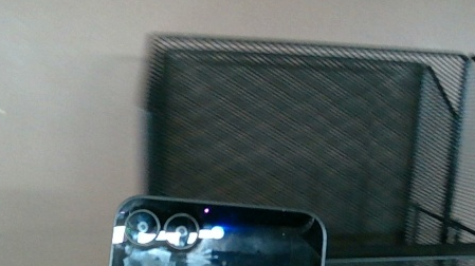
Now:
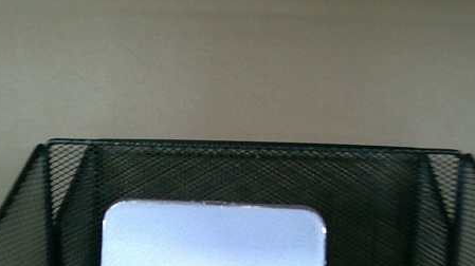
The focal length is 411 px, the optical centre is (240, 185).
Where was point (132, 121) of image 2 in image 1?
[197, 33]
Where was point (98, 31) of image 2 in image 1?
out of view
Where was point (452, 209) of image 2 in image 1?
[457, 100]
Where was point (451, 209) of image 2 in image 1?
[456, 100]
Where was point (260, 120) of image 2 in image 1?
[303, 36]
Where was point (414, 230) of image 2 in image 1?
[417, 127]
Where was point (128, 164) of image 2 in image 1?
[194, 69]
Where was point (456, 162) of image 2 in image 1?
[462, 62]
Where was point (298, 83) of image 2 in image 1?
[334, 6]
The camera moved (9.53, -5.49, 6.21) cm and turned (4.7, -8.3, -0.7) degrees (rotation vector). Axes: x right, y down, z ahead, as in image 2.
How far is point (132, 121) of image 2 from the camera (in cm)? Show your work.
Same point in image 1: (197, 33)
Lens distortion: small
With the camera's turn undone = (197, 33) rotated by (-4.7, 8.3, 0.7) degrees = (259, 71)
Shift in x = 259 - 132 = 127 px
Pixels from centre = 259 - 240 = 19 px
Depth = (focal length * move right - pixels from centre * move ahead) / shift = (411 * 9.53 - 19 * 6.21) / 127 = (3916.83 - 117.99) / 127 = 3798.84 / 127 = 29.9 cm
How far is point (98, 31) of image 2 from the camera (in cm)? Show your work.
Same point in image 1: out of view, so can't triangulate
Depth ~ 29.3 cm
